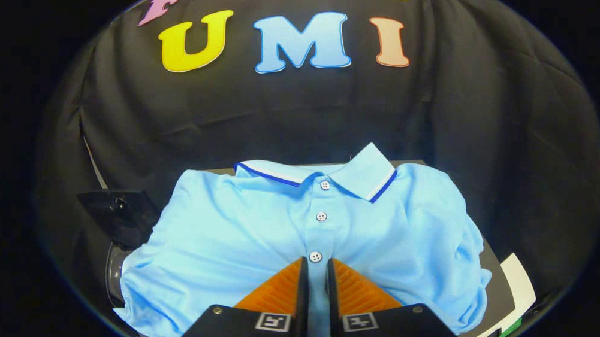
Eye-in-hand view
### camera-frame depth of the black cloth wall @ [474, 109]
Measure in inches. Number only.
19.9

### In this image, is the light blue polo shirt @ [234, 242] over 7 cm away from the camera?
yes

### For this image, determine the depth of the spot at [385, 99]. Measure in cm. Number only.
71.9

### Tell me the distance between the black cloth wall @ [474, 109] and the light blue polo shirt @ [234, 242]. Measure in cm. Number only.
88.5

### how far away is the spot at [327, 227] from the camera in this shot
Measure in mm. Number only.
177

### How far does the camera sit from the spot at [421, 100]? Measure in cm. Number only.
71.9

